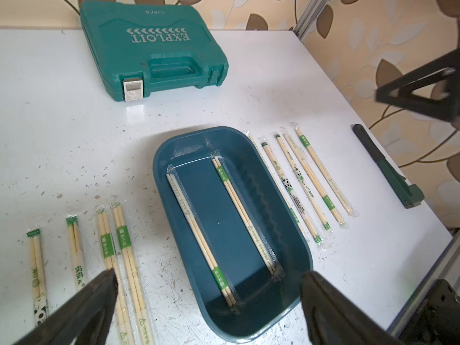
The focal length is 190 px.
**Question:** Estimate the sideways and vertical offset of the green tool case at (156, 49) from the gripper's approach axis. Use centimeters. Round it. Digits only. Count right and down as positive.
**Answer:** [-10, -12]

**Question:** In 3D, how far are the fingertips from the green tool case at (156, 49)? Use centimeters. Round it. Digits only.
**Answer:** 38

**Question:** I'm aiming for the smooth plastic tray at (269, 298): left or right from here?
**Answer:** right

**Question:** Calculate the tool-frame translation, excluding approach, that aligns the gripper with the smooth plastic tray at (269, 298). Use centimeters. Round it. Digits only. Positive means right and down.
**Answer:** [8, 18]

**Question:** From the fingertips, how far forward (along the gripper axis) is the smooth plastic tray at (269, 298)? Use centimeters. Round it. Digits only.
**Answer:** 10

